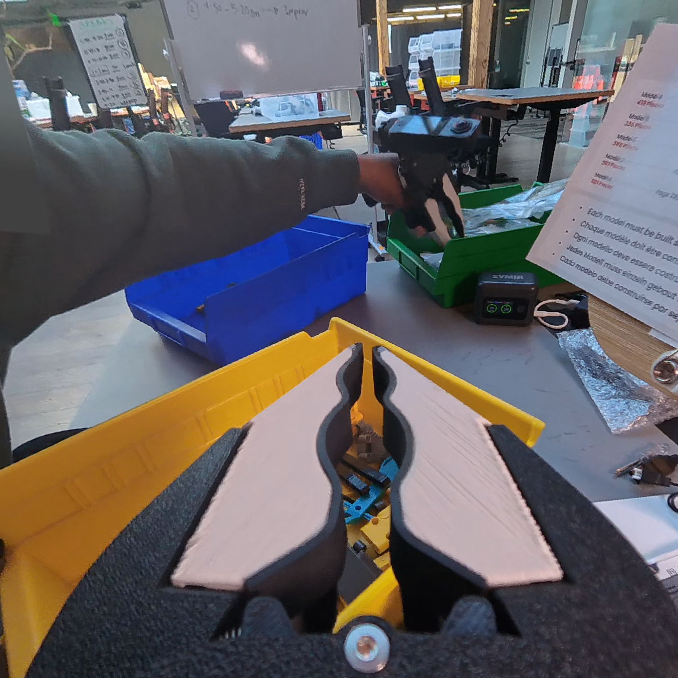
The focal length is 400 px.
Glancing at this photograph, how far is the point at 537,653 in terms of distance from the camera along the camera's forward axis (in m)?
0.04

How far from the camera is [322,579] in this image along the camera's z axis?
67 millimetres

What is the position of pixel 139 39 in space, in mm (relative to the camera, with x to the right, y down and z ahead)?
(-2161, -3260, 5177)

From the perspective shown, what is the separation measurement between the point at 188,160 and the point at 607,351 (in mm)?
419

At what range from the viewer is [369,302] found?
24.92 inches

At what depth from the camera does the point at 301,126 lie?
2765 millimetres

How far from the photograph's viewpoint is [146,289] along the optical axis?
1.993ft

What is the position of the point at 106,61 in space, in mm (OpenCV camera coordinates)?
(-1026, -1221, 2092)

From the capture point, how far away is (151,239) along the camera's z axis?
0.44m

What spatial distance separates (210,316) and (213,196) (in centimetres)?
12.3

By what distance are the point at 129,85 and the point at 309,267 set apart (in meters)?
2.12

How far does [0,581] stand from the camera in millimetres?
244

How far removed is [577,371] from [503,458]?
15.76 inches

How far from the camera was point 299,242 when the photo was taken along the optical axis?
0.72 meters

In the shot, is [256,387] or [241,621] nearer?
[241,621]

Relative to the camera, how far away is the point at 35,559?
269 millimetres

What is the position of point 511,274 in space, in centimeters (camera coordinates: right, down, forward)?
(22.7, -7.9, 51.7)

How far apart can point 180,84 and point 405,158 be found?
206.2cm
